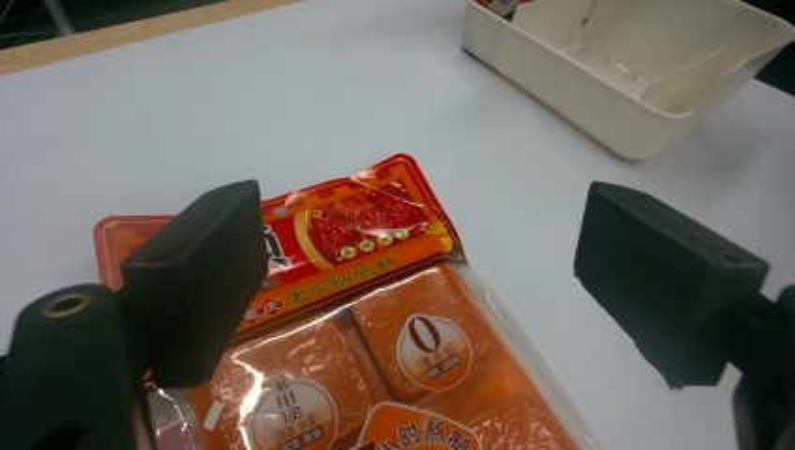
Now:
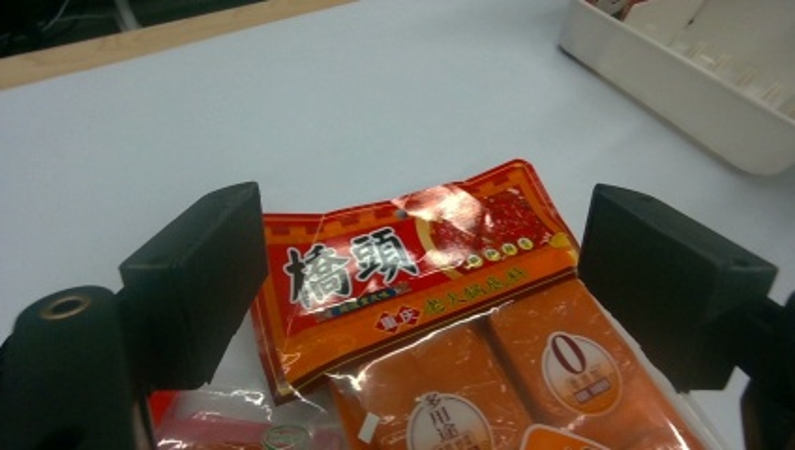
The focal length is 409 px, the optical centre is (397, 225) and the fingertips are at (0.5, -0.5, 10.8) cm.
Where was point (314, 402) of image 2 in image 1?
[168, 394]
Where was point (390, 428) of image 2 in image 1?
[234, 414]
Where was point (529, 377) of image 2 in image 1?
[382, 358]
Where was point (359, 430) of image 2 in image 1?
[204, 418]
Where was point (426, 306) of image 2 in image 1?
[290, 297]
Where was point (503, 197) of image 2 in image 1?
[385, 191]
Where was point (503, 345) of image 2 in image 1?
[361, 330]
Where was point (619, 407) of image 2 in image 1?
[467, 381]
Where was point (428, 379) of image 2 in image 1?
[280, 366]
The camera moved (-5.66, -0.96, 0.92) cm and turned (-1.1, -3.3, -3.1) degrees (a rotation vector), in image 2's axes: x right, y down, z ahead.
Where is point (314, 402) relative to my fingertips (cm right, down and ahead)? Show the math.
In image 1: (168, 394)
Lens distortion: small
Without the rotation = (168, 394) rotated by (1.1, 3.3, 3.1) degrees = (191, 368)
Shift in x = 191 - 314 = -123 px
Pixels from centre = 191 - 397 = -206 px
Depth = (focal length × move right - pixels from centre × move ahead) / shift = (409 × (-5.66) - (-206) × 0.92) / (-123) = (-2314.94 - (-189.52)) / (-123) = -2125.42 / (-123) = 17.3 cm
Right of the camera = (x - centre x) × depth / focal length = (314 - 397) × 17.3 / 409 = -3.5 cm
Down from the camera = (y - centre y) × depth / focal length = (402 - 225) × 17.3 / 409 = 7.5 cm
From the fingertips = (right, down, depth) - fingertips = (-3.5, 7.5, 17.3) - (0.5, -0.5, 10.8) = (-4.0, 8.0, 6.5) cm
Between the fingers? no
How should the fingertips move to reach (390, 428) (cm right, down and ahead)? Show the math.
In image 1: (234, 414)
Lens distortion: small
Without the rotation = (234, 414) rotated by (1.1, 3.3, 3.1) degrees = (253, 392)
Shift in x = 253 - 390 = -137 px
Pixels from centre = 253 - 397 = -144 px
Depth = (focal length × move right - pixels from centre × move ahead) / shift = (409 × (-5.66) - (-144) × 0.92) / (-137) = (-2314.94 - (-132.48)) / (-137) = -2182.46 / (-137) = 15.9 cm
Right of the camera = (x - centre x) × depth / focal length = (390 - 397) × 15.9 / 409 = -0.3 cm
Down from the camera = (y - centre y) × depth / focal length = (428 - 225) × 15.9 / 409 = 7.9 cm
From the fingertips = (right, down, depth) - fingertips = (-0.3, 7.9, 15.9) - (0.5, -0.5, 10.8) = (-0.8, 8.4, 5.1) cm
Between the fingers? no
